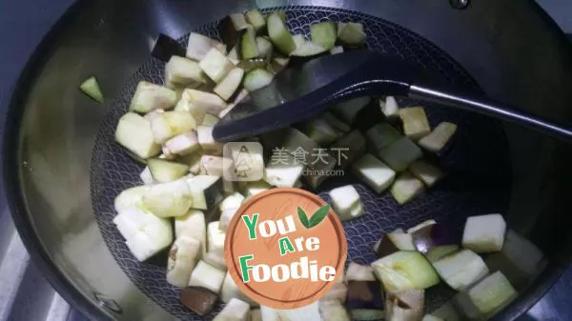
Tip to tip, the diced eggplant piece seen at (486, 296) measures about 0.026 meters.
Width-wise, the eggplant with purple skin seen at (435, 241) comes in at 0.023 meters.
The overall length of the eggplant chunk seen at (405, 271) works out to 0.031 meters.
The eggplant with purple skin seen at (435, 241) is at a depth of 0.406 meters.
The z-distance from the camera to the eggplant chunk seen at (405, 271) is 0.394 meters.
